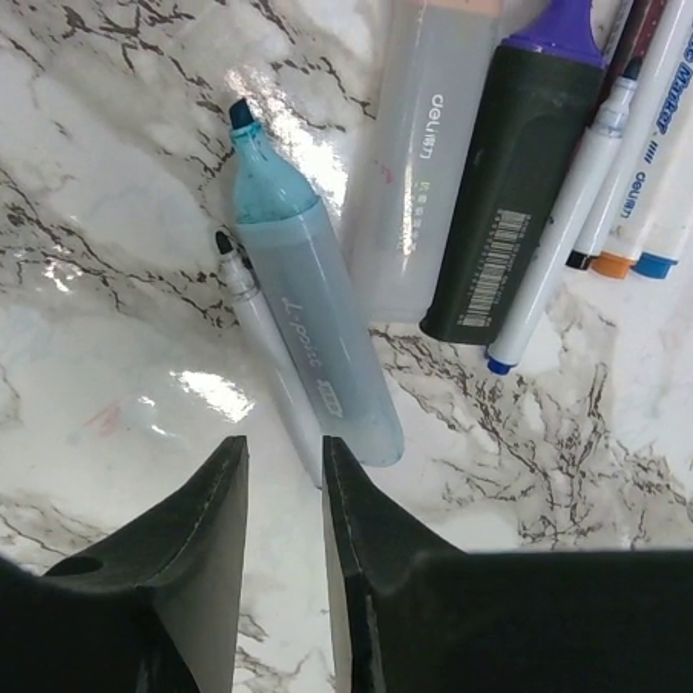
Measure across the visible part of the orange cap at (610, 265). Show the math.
True size ≈ 1.0 cm
Endpoints: (594, 261), (629, 271)
Apparent size = √((629 - 594)² + (271 - 261)²) = 36 px
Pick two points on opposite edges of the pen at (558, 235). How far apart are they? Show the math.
True size ≈ 8.7 cm
Endpoints: (496, 373), (638, 60)
Apparent size = √((638 - 496)² + (373 - 60)²) = 344 px
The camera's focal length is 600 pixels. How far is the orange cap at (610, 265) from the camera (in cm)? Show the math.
Distance = focal length × true size / apparent size = 600 × 1.0 / 36 = 16.7 cm
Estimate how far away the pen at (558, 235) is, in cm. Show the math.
Distance = focal length × true size / apparent size = 600 × 8.7 / 344 = 15.2 cm
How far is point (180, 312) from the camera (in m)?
0.157
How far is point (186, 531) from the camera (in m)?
0.089
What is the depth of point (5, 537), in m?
0.178
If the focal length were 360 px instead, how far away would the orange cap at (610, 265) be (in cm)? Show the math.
Distance = focal length × true size / apparent size = 360 × 1.0 / 36 = 10.0 cm
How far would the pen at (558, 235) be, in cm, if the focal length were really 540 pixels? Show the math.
Distance = focal length × true size / apparent size = 540 × 8.7 / 344 = 13.7 cm
